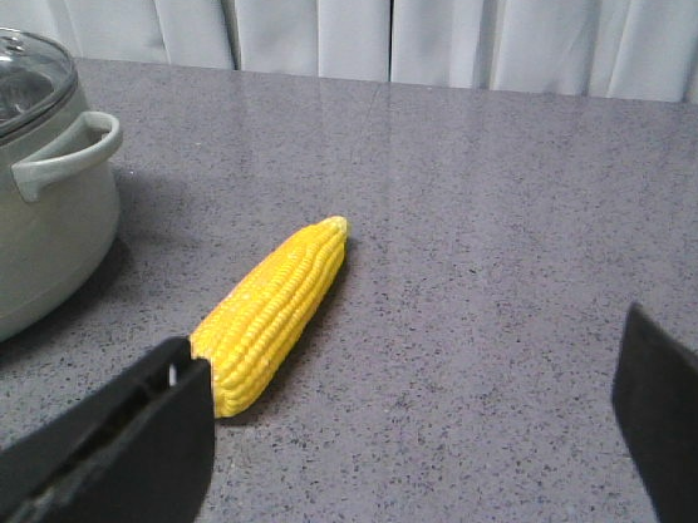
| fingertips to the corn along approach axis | 222 mm |
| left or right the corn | left |
